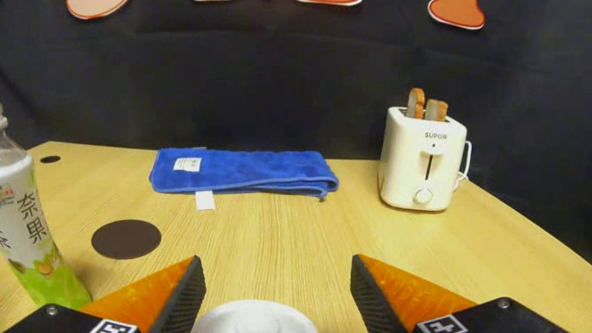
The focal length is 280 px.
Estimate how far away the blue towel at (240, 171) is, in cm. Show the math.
True size ≈ 36.3 cm
Edges: (152, 169), (335, 175)
Size in pixels = √((335 - 152)² + (175 - 169)²) = 183 px
Distance from the camera = focal length · true size / size in pixels = 280 · 36.3 / 183 = 55.5 cm
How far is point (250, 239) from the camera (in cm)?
35.6
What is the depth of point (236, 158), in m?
0.590
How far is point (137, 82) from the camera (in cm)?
63.0
